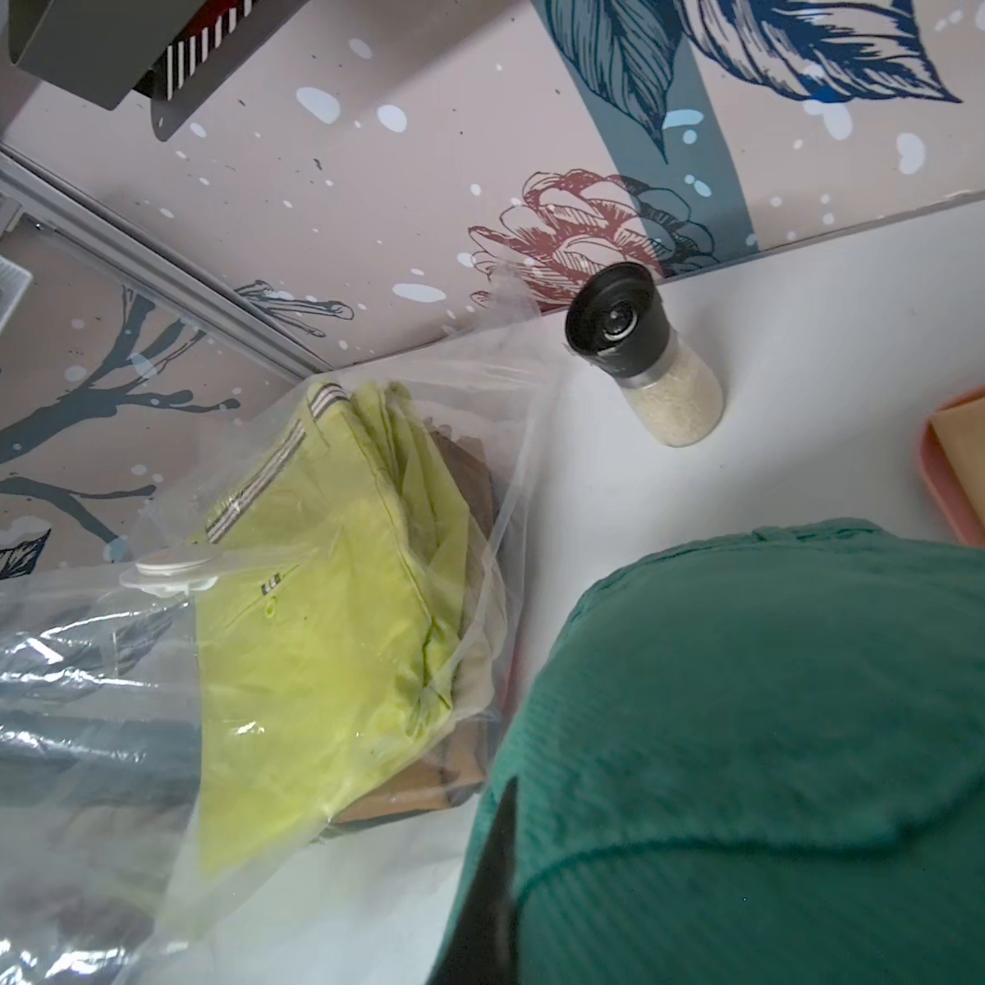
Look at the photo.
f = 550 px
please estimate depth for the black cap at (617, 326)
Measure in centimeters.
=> Roughly 34.2 cm from the viewpoint.
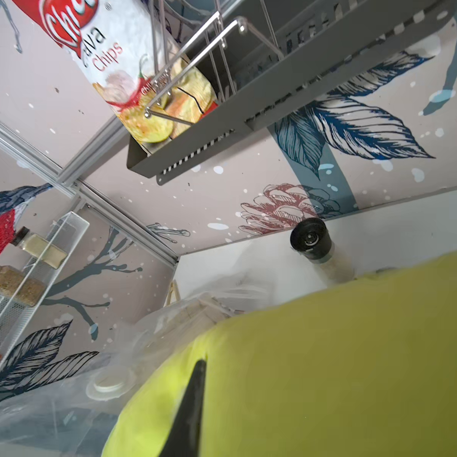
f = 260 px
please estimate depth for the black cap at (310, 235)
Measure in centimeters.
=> Roughly 42.6 cm from the viewpoint.
